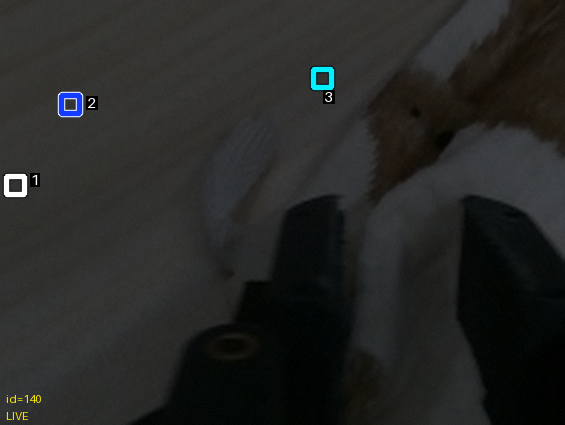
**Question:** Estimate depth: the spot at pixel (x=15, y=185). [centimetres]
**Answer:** 12.7

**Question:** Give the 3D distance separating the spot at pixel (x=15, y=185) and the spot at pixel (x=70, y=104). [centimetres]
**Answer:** 2.0

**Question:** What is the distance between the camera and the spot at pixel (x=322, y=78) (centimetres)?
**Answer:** 13.6

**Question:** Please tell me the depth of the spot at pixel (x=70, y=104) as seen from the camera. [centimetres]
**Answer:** 13.4

